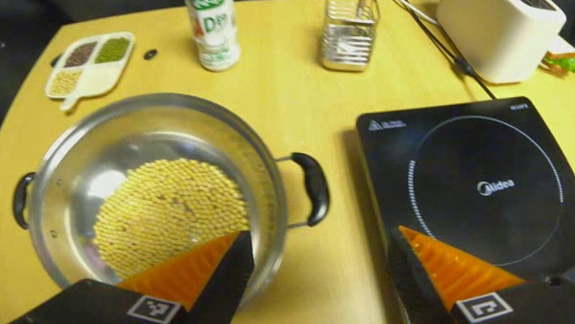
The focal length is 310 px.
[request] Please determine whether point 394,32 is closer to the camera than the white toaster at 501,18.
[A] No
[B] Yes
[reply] [A]
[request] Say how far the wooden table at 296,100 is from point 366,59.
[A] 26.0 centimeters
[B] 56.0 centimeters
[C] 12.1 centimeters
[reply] [C]
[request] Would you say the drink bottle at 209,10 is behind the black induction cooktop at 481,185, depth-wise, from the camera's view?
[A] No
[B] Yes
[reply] [B]
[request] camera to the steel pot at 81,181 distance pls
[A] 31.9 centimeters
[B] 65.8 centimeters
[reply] [A]
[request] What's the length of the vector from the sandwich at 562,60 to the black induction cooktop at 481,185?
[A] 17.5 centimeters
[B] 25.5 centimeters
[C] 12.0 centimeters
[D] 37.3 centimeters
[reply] [D]
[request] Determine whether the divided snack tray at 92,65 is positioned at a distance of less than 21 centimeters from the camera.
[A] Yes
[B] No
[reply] [B]
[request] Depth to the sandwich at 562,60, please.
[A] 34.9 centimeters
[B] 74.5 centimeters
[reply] [A]
